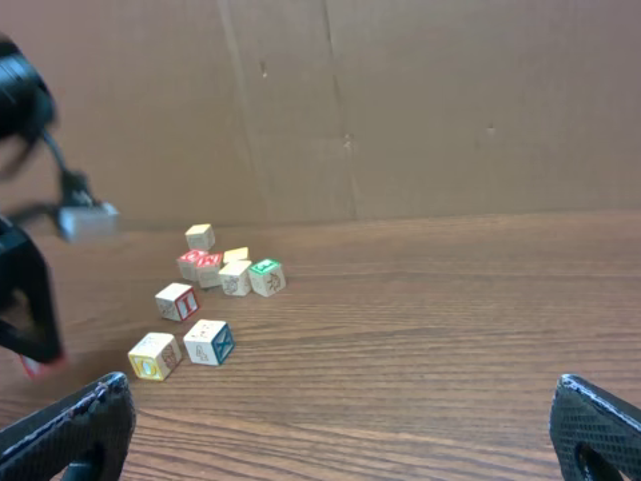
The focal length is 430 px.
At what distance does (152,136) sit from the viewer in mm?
697

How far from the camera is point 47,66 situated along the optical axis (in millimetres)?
700

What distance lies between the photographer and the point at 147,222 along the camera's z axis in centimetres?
78.4

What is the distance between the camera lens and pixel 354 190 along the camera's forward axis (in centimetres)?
63.3

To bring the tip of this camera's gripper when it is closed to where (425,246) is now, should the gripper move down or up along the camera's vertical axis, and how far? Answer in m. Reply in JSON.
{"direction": "up", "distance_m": 0.027}

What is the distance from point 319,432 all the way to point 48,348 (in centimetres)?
21.5

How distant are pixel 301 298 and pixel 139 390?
0.595ft

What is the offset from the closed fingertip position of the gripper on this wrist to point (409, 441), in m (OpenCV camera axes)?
(0.057, 0.104, 0.200)

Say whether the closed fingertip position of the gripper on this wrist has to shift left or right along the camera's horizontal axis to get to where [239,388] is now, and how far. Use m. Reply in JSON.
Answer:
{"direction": "left", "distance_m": 0.073}

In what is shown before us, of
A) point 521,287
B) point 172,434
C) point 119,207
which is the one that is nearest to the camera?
point 172,434

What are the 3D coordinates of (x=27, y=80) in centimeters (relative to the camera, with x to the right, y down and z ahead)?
(-20.7, -11.3, 31.3)

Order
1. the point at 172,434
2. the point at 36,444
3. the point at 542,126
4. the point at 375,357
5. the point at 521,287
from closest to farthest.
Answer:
the point at 36,444
the point at 172,434
the point at 375,357
the point at 521,287
the point at 542,126

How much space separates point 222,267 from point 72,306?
0.674 ft

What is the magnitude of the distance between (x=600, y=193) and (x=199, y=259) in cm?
51.7

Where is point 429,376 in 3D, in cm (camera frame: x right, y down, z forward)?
(8.8, 10.9, 34.6)

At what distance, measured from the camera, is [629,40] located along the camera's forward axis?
0.458m

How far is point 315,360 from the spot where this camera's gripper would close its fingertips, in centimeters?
30.2

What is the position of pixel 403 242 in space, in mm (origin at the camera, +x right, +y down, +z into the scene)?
(109, 3, 562)

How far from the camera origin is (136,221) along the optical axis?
790 mm

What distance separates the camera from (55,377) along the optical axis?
0.434 m

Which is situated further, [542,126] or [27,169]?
[27,169]

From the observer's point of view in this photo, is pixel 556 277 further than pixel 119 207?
No

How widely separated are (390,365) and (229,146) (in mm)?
435

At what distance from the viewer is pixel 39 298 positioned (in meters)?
0.320

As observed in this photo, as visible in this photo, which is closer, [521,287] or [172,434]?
[172,434]

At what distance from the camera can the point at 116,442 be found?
91 millimetres

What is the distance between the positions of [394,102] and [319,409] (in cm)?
39.7
